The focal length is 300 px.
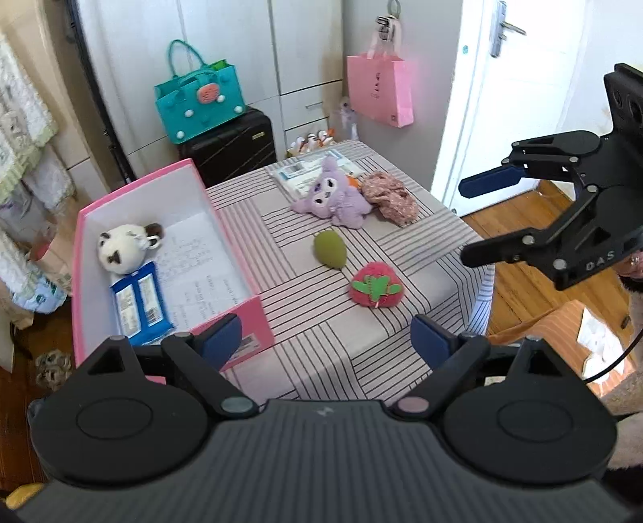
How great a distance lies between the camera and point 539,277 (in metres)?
1.113

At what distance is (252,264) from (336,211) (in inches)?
5.68

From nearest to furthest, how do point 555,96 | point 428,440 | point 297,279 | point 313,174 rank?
1. point 428,440
2. point 297,279
3. point 313,174
4. point 555,96

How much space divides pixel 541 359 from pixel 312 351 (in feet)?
0.926

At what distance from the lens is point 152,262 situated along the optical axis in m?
0.395

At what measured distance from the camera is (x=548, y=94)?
3.164ft

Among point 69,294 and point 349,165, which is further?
point 69,294

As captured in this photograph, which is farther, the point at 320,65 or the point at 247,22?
the point at 320,65

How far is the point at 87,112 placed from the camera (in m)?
0.882

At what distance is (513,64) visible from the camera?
2.589 feet

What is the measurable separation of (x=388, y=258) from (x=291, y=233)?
14.8 centimetres

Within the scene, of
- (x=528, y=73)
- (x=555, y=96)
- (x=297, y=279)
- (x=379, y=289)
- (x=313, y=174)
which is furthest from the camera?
(x=555, y=96)

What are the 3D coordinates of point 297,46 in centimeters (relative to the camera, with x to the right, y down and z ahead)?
(-10.8, -85.1, 106.2)

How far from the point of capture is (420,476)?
3.6cm

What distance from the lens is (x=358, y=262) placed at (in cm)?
41.2

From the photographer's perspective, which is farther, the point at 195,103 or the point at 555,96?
the point at 555,96

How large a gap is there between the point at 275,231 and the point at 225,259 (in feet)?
0.294

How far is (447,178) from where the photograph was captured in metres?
1.107

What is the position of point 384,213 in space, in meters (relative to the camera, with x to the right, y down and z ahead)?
(0.091, -0.052, 0.441)

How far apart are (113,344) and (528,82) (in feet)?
4.617

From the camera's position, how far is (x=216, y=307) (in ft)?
1.186

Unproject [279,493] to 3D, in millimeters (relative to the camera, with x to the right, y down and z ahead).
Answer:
(-7, 37, 34)

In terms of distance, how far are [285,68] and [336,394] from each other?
1231 millimetres
